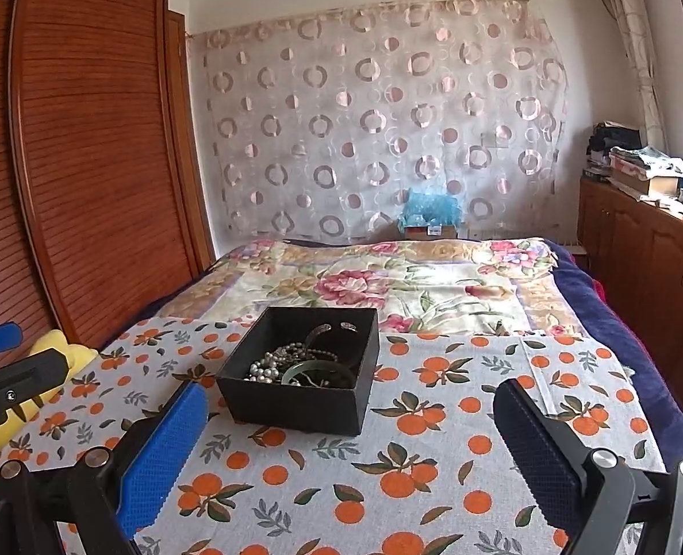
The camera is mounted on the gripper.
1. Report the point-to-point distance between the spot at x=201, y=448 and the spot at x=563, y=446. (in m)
approximately 0.31 m
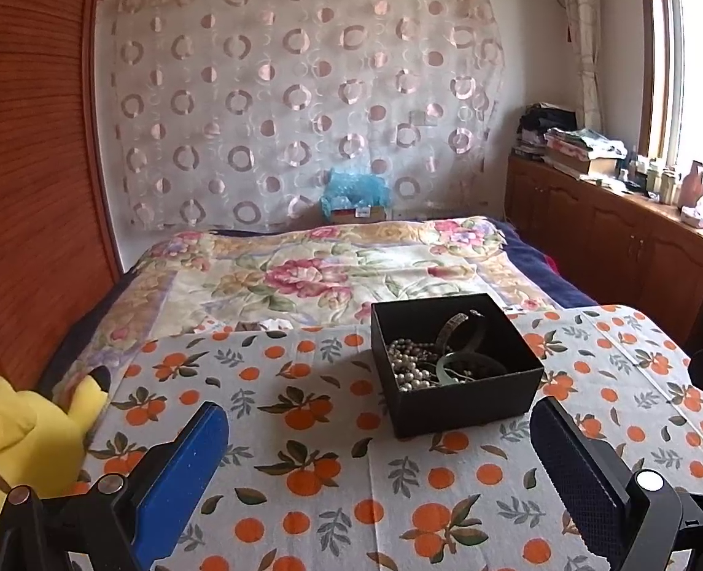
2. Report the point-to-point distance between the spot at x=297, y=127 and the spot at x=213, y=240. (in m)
approximately 0.90 m
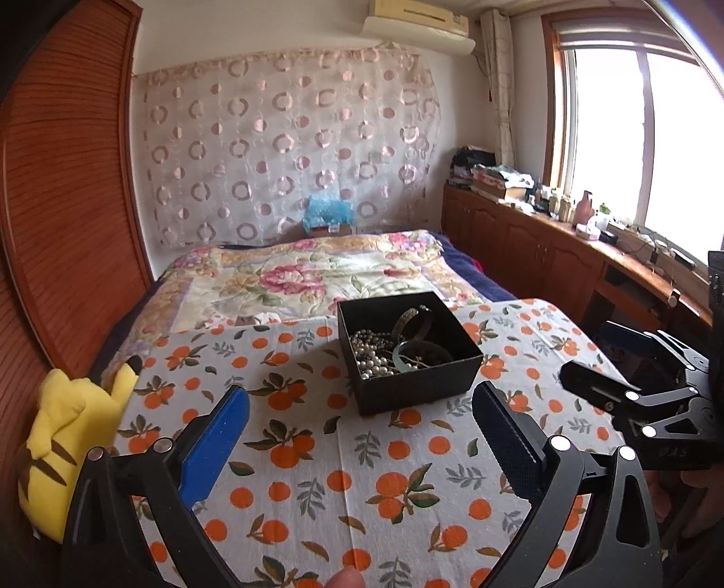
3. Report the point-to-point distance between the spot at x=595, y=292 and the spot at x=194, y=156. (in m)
approximately 2.58 m
